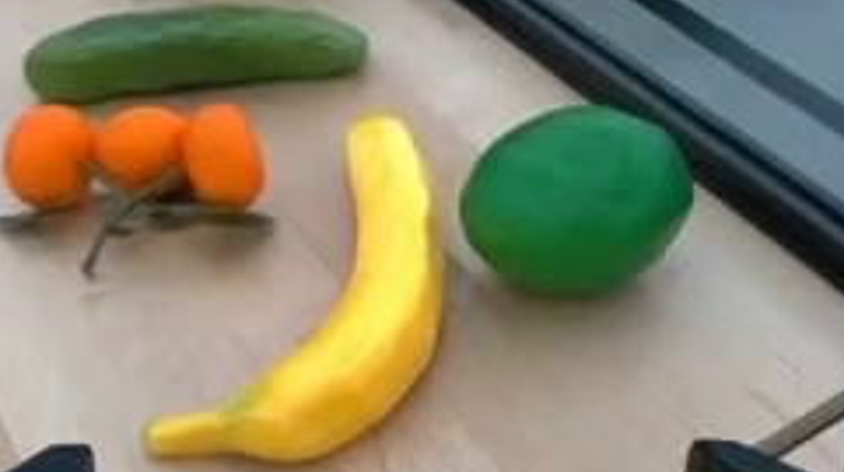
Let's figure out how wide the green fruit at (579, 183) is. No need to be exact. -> ~8 cm
